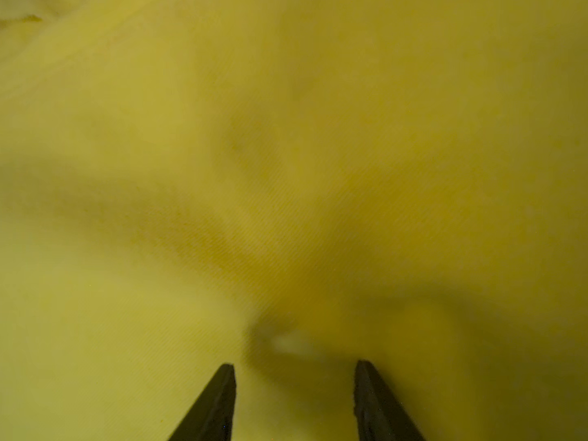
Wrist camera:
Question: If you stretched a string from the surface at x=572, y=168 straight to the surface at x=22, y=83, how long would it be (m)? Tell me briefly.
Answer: Measured point to point, the surface at x=572, y=168 and the surface at x=22, y=83 are 0.206 metres apart.

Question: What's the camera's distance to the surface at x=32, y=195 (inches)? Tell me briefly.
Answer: The estimated depth of the surface at x=32, y=195 from the camera is 4.5 inches.

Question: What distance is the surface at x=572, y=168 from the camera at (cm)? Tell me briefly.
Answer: From where the picture was taken, the surface at x=572, y=168 is about 8.2 centimetres away.

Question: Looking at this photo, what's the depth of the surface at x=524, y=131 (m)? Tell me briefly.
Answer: Seen from the camera, the surface at x=524, y=131 lies at a depth of 0.085 metres.

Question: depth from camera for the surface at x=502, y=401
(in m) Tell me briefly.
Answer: Seen from the camera, the surface at x=502, y=401 lies at a depth of 0.086 metres.

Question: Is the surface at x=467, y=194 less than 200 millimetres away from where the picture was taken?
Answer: Yes.

